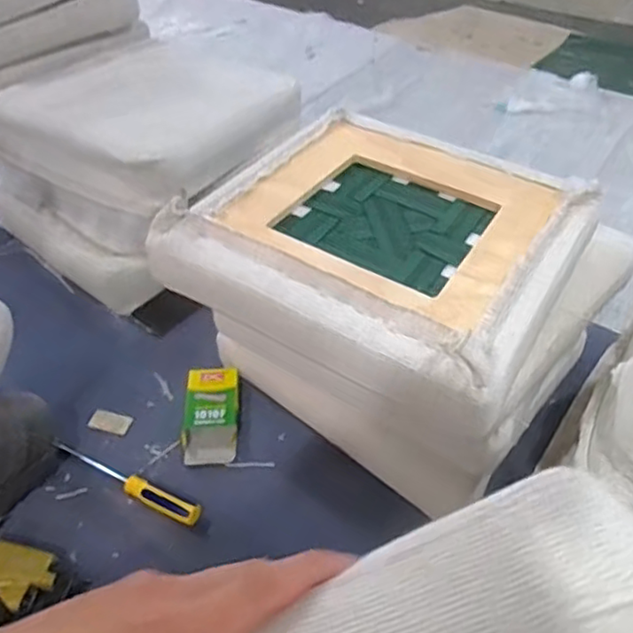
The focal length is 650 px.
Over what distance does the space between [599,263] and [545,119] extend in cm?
139.7

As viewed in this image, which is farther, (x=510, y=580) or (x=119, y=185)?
(x=119, y=185)

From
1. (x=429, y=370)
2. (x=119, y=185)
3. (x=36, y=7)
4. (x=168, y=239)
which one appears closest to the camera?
(x=429, y=370)

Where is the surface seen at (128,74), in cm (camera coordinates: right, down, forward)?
(-40.3, -51.9, 138.8)

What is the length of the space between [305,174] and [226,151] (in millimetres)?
297

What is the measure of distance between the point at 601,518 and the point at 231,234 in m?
0.59

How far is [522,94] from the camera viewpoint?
2.24 m

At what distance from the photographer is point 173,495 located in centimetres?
90.9

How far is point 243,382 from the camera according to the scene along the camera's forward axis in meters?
1.05

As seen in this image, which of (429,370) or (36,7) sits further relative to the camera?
(36,7)

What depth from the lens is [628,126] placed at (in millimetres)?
2066

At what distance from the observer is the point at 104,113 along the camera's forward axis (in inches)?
49.47

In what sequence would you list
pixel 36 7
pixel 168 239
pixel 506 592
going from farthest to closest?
pixel 36 7, pixel 168 239, pixel 506 592

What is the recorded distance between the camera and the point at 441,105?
7.246ft

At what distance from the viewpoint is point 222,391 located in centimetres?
102.3

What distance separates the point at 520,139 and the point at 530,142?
34mm

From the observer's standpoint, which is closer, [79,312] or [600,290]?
[600,290]

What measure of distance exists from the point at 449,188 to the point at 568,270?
20.8 cm

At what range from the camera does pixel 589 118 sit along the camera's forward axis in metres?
2.13

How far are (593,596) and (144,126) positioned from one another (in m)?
1.22

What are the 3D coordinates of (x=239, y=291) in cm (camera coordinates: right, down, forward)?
(-9.3, -3.1, 78.0)

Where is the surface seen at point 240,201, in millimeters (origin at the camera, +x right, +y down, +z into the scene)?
(-102, -155, 873)

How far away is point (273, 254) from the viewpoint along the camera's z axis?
2.531ft
